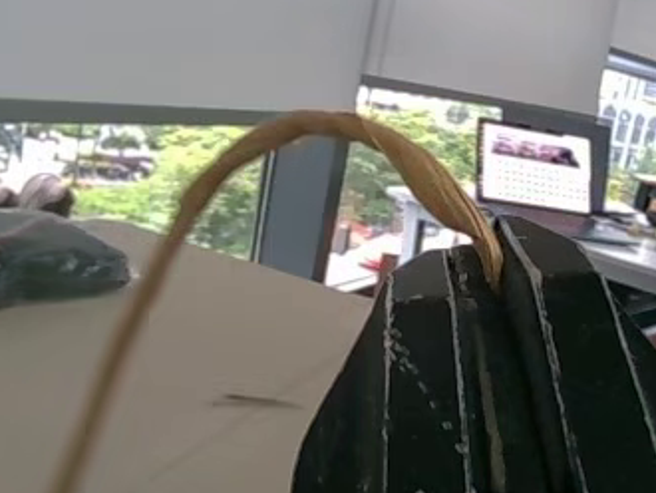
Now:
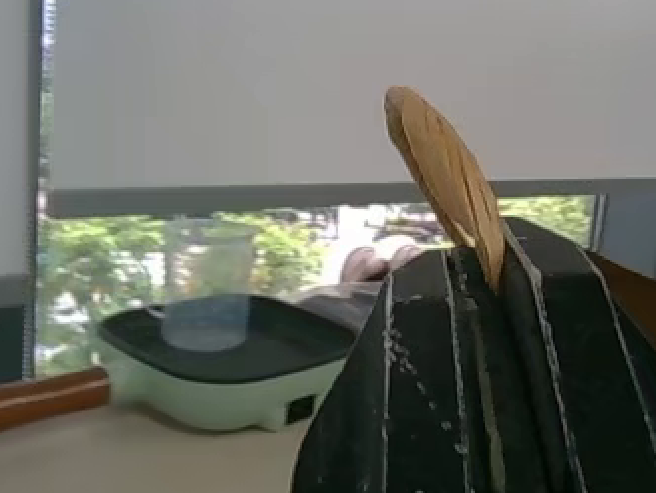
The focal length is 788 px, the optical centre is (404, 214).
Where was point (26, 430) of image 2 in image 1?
out of view
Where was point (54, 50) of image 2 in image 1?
out of view
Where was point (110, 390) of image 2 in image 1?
out of view
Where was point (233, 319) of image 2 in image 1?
out of view
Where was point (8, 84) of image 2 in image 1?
out of view
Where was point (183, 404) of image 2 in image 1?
out of view
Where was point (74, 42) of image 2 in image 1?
out of view
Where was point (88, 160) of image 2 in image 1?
out of view
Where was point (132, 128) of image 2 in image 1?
out of view
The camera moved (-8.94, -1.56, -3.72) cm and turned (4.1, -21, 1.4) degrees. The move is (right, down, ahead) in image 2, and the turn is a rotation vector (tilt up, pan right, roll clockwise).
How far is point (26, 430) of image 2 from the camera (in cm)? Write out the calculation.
Match in image 1: out of view, so can't triangulate
Depth by eye ≈ 51.0 cm
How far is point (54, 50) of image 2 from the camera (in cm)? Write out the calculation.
Match in image 1: out of view, so can't triangulate
Depth by eye ≈ 72.1 cm
